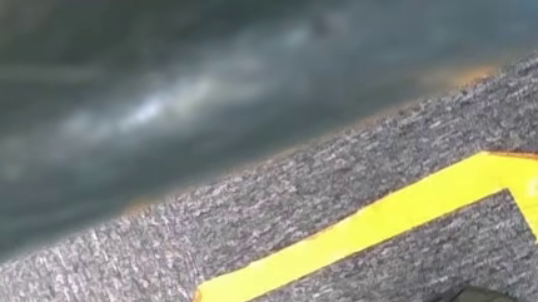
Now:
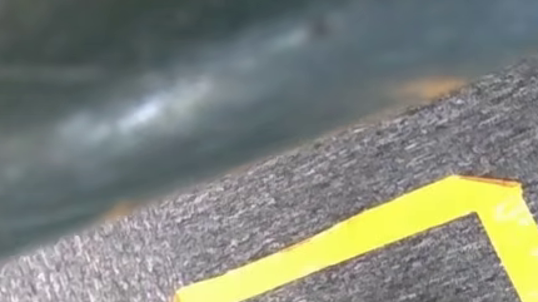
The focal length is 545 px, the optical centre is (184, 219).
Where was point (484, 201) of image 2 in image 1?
[516, 176]
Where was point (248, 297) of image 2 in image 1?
[272, 289]
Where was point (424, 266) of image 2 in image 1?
[455, 247]
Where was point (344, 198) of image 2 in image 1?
[368, 182]
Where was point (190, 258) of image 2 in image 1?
[211, 252]
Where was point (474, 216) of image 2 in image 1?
[506, 192]
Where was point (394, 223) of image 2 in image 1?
[422, 205]
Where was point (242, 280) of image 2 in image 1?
[265, 271]
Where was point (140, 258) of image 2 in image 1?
[160, 255]
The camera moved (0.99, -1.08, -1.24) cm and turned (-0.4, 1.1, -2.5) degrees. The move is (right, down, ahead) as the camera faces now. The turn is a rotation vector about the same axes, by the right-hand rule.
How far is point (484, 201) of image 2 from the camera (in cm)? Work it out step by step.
Same point in image 1: (516, 176)
Lens distortion: small
With the camera's turn undone = (516, 176) rotated by (0.4, -1.1, 2.5) degrees = (504, 187)
Shift in x = 504 - 484 = 20 px
Pixels from centre = 504 - 184 = 320 px
Depth = (focal length * move right - pixels from centre * move ahead) / shift = (545 * 0.99 - 320 * (-1.24)) / 20 = (539.55 - (-396.8)) / 20 = 936.35 / 20 = 46.8 cm
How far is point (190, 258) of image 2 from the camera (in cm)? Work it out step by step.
Same point in image 1: (211, 252)
Lens distortion: small
With the camera's turn undone = (211, 252) rotated by (0.4, -1.1, 2.5) degrees = (199, 249)
Shift in x = 199 - 190 = 9 px, too small to triangulate
Depth ~ 60.3 cm
